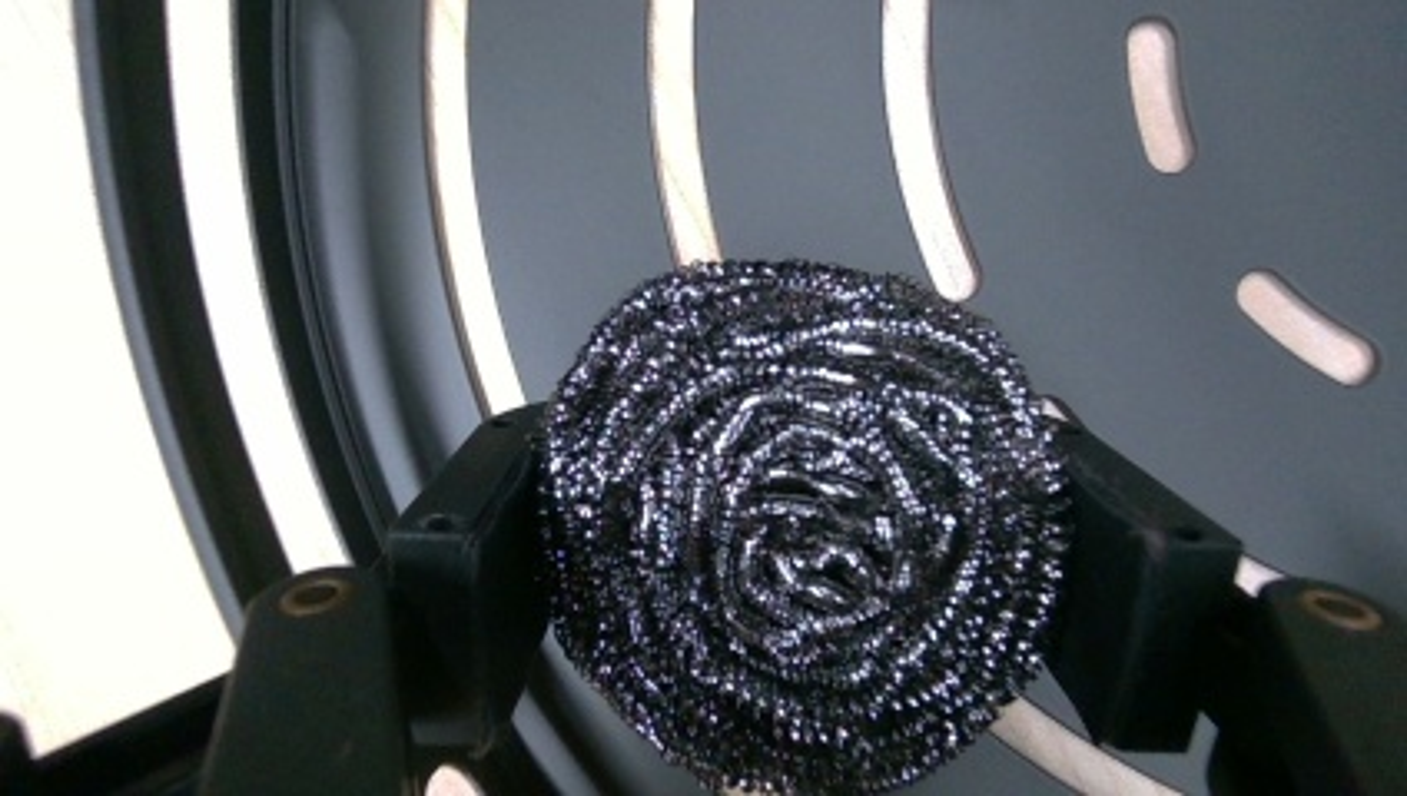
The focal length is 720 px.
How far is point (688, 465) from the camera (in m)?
0.074
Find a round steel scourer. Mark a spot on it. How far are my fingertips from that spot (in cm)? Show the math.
Where the fingertips would meet: pixel (759, 439), depth ≈ 11.2 cm
Round steel scourer: pixel (804, 485), depth ≈ 7.3 cm
Forward = object depth - fingertip depth = 7.3 - 11.2 = -3.9 cm
Right of the fingertips ≈ 0.2 cm
Down from the fingertips ≈ 0.2 cm
Straight-line distance = sqrt(forward^2 + right^2 + down^2) = sqrt((-3.9)^2 + 0.2^2 + 0.2^2) = 3.9 cm
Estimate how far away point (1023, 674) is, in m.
0.077
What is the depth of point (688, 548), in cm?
7.4
